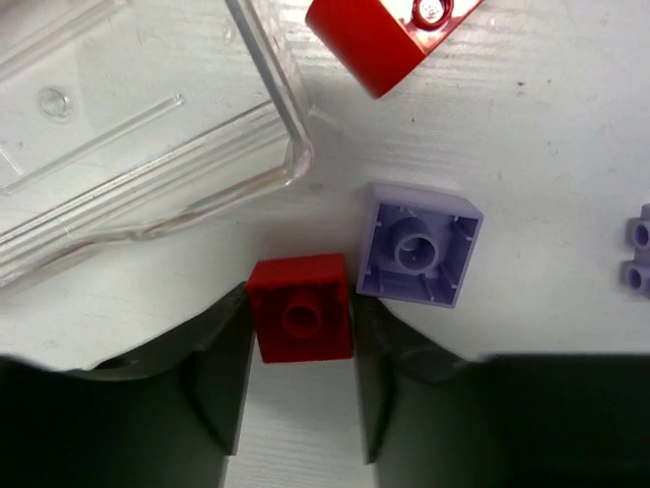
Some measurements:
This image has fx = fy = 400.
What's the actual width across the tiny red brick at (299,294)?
0.032 m wide.
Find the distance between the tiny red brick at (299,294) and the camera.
Looks like 0.130 m.
